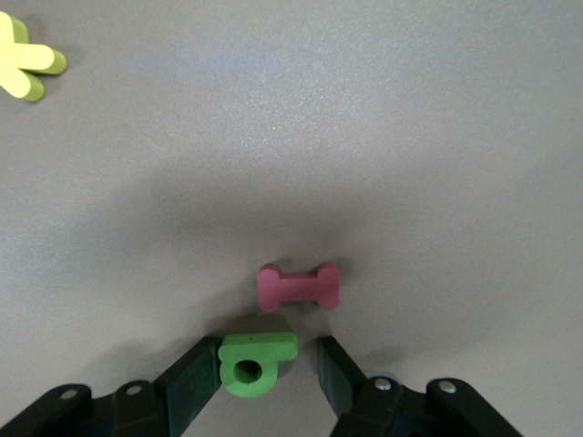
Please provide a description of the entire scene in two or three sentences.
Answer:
Three small, brightly coloured pieces rest on a plain grey surface: a pink bone-shaped piece, a green piece with a round hole, and a yellow-green piece with several arms that is cut off at the upper left edge. Two black gripper fingers extend into view from the bottom, on either side of the green piece. Soft shadows fall across the surface.
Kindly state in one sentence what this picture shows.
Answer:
The picture shows a black gripper with its fingers on either side of a green piece with a hole, with a pink bone-shaped piece and a partly visible yellow-green piece also lying on a grey surface.
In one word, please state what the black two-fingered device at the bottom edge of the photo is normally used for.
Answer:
Gripping
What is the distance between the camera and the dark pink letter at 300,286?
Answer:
~137 mm
